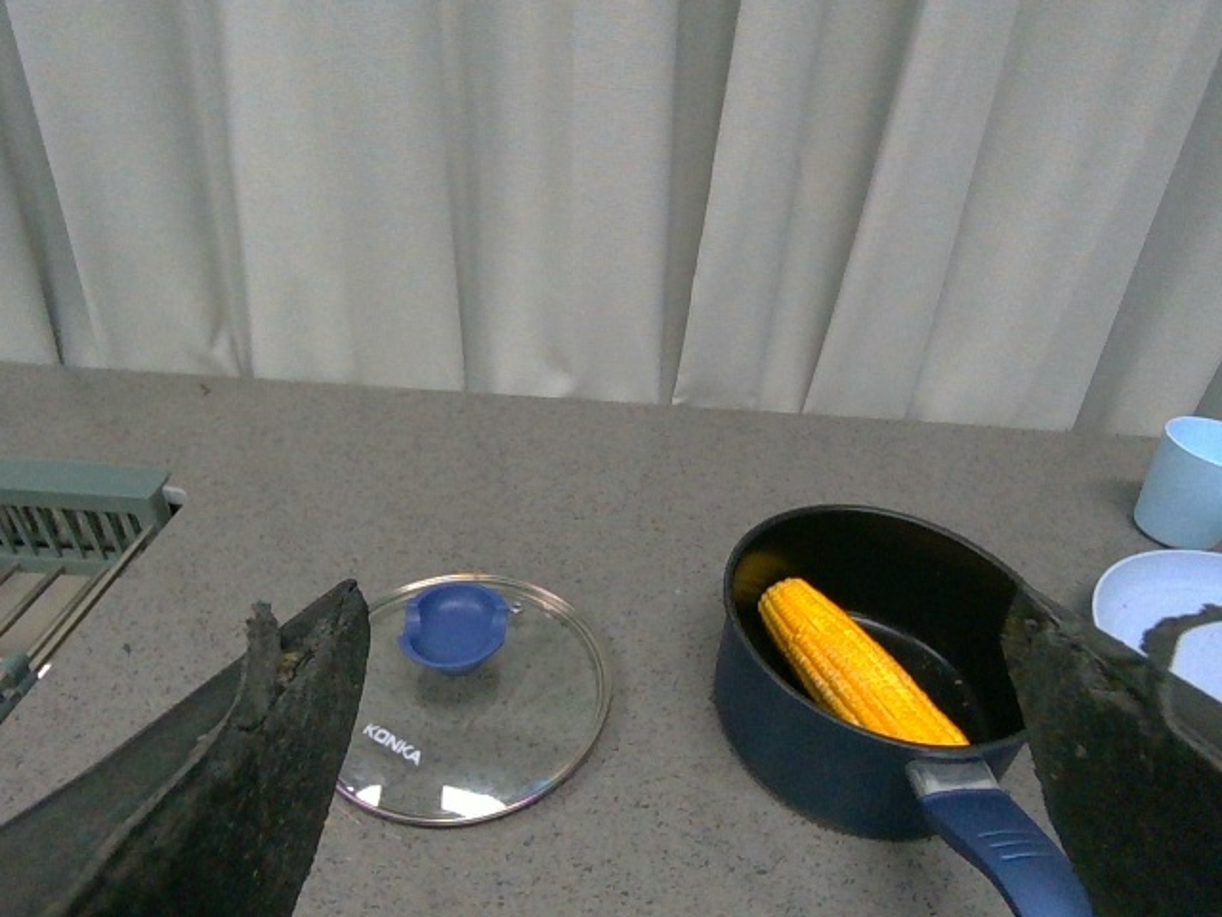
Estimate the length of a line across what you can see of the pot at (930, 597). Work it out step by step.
Physical size: about 16.4 cm
Edges: (863, 836), (992, 556)
Apparent size = sqrt((992 - 863)^2 + (836 - 556)^2) = 308 px
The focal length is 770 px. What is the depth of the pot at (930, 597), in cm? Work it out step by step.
Distance from the camera = focal length * physical size / apparent size = 770 * 16.4 / 308 = 41.0 cm
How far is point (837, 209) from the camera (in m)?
0.63
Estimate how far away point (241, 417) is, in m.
0.67
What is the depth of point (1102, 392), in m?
0.73
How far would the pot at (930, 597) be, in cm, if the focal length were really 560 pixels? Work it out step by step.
Distance from the camera = focal length * physical size / apparent size = 560 * 16.4 / 308 = 29.8 cm
